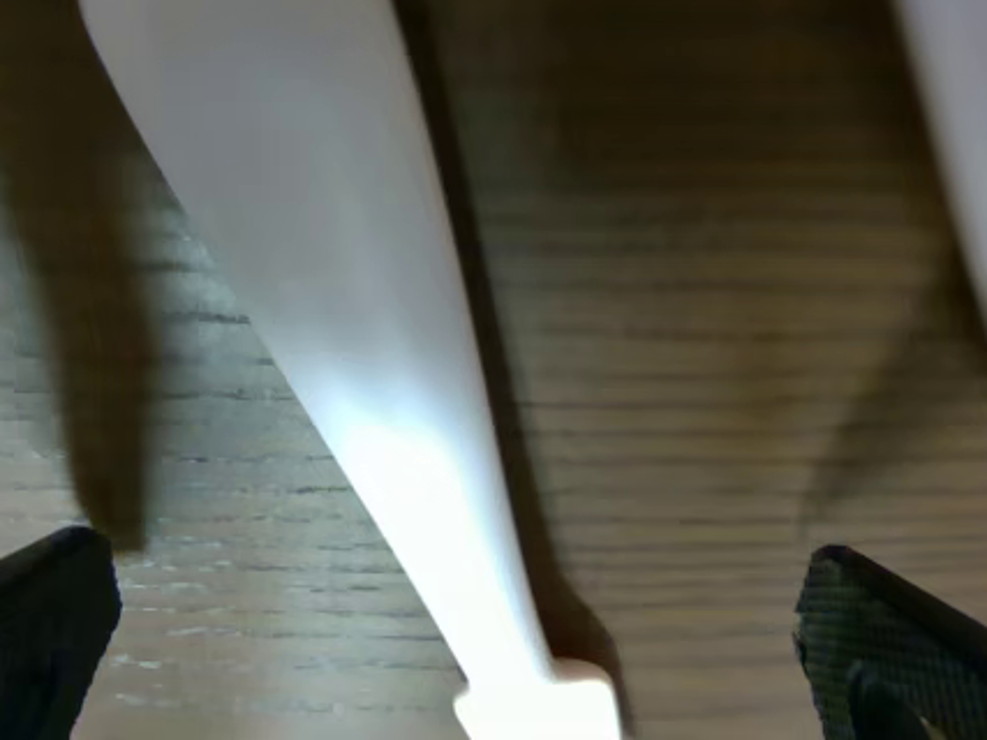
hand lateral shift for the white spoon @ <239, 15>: left: 0.015 metres
